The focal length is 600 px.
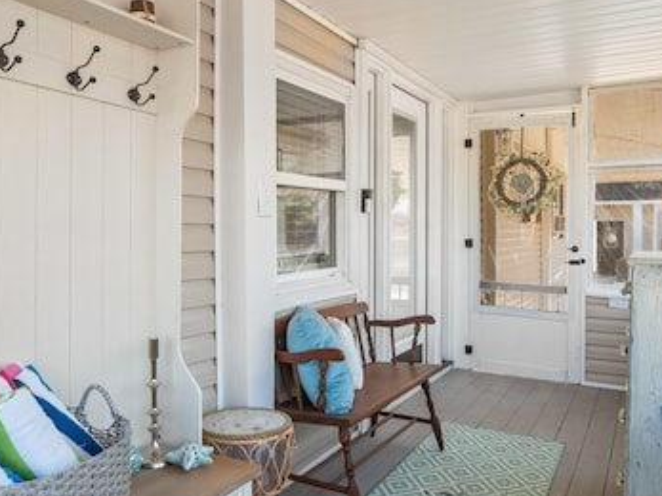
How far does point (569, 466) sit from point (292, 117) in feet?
7.63

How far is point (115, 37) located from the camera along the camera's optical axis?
194cm

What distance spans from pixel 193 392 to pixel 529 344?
146 inches

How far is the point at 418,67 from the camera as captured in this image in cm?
423

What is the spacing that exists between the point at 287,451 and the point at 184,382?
48cm

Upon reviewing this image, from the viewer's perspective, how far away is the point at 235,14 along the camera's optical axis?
2.42 m

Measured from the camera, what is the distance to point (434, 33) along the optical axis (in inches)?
137

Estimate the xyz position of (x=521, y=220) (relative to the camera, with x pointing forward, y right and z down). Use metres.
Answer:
(5.04, 1.61, -0.24)

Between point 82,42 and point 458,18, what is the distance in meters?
2.11

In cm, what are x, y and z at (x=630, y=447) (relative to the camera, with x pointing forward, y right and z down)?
(223, 110, 73)

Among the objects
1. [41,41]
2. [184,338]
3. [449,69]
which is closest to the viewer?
[41,41]

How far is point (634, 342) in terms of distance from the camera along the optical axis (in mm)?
2206

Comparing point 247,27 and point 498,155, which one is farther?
point 498,155

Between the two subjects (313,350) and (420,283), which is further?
(420,283)

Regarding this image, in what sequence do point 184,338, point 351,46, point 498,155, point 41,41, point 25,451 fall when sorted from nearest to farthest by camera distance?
point 25,451 → point 41,41 → point 184,338 → point 351,46 → point 498,155

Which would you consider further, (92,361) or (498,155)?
(498,155)

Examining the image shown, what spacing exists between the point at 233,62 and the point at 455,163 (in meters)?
3.11

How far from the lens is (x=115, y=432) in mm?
1550

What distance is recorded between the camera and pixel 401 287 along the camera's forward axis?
176 inches

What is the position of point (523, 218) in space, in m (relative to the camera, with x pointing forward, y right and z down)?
(5.03, 1.62, -0.25)

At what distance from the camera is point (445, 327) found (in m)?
5.17

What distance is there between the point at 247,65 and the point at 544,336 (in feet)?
12.0

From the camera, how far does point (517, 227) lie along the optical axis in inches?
200
